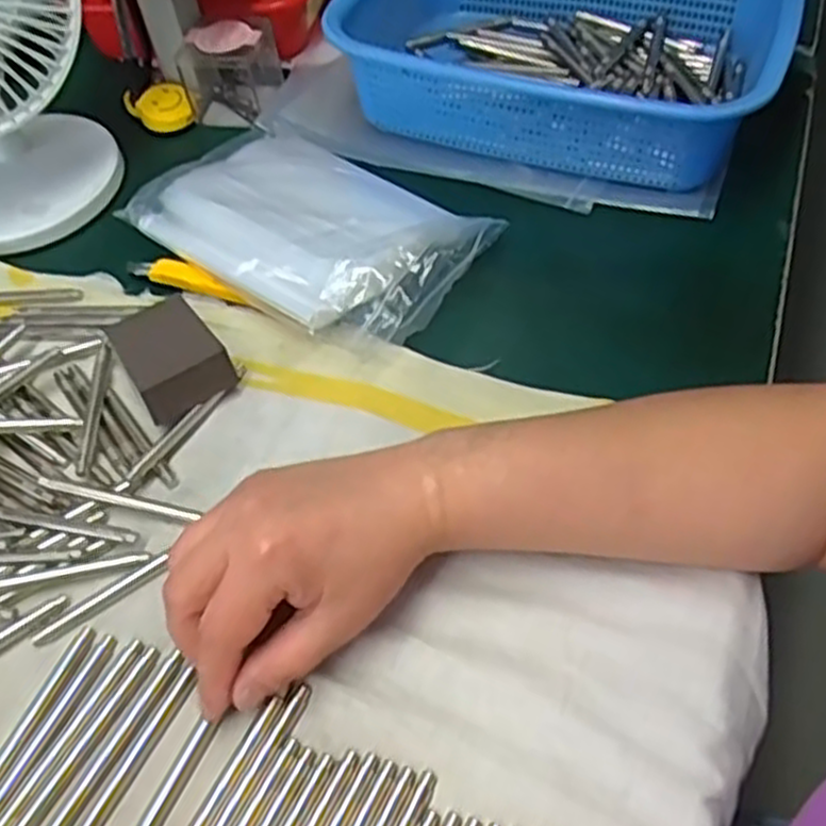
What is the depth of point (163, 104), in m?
0.618
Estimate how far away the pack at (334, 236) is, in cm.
51.4
